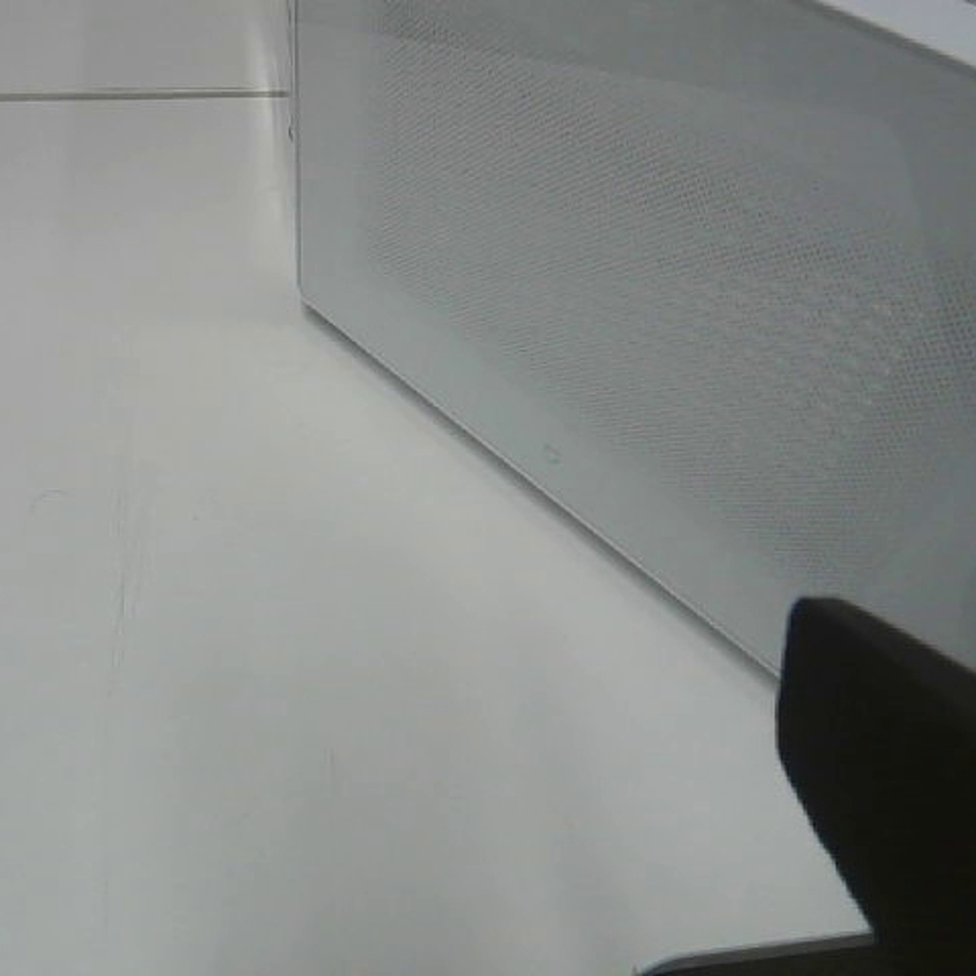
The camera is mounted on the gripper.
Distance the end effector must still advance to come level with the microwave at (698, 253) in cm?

21.9 cm

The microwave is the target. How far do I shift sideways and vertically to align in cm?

10.5 cm right; 1.5 cm up

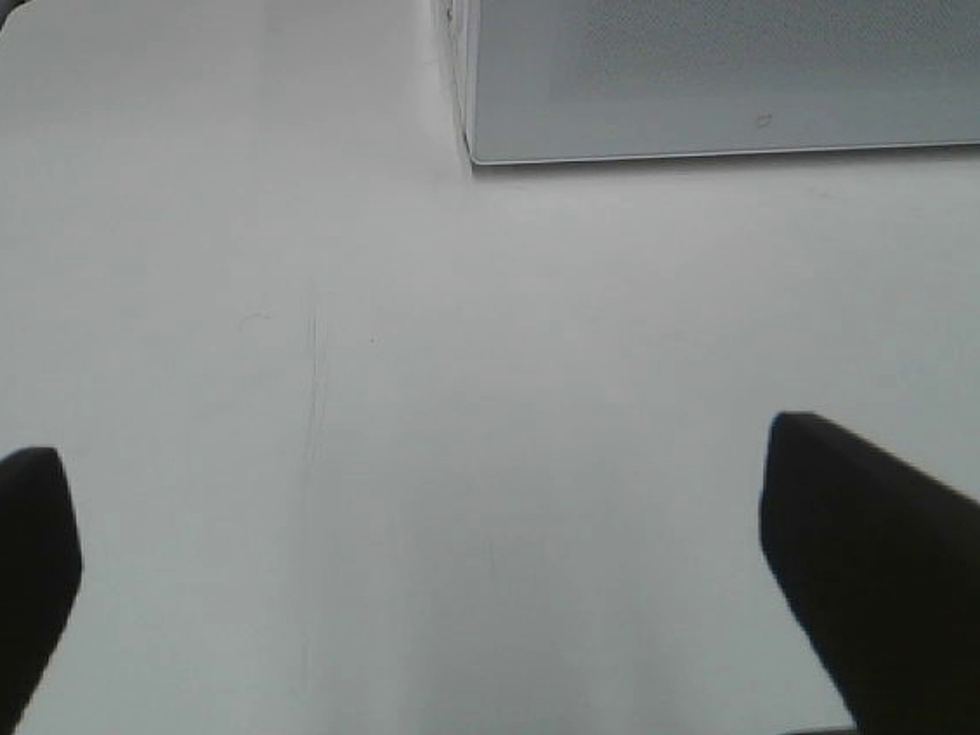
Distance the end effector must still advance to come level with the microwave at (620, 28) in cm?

37.6 cm

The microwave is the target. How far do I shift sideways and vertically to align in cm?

11.2 cm right; 3.6 cm up

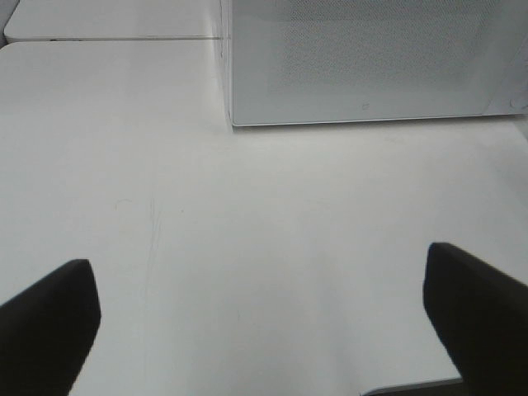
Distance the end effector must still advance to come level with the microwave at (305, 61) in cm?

37.5 cm

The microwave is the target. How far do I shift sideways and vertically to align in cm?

5.4 cm right; 3.4 cm up

